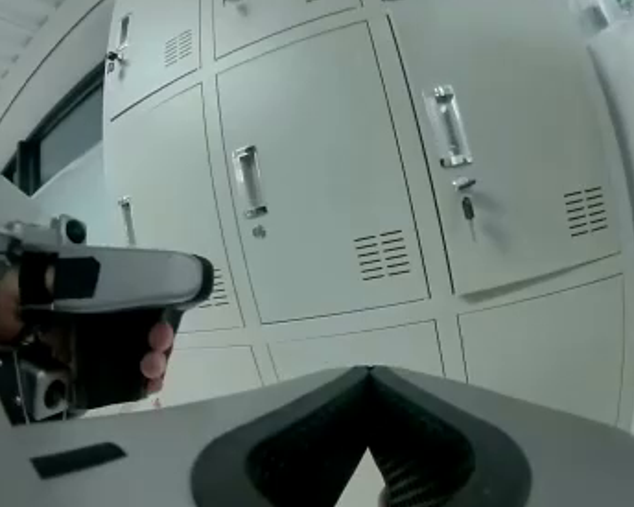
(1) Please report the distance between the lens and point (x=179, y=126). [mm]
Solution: 452 millimetres.
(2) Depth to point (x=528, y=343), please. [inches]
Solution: 12.2 inches.
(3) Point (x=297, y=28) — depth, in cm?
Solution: 36.2 centimetres.
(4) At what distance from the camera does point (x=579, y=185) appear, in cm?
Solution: 25.7 centimetres.
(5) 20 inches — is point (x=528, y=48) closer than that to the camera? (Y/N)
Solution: Y.
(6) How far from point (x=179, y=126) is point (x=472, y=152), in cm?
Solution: 47.3 centimetres.
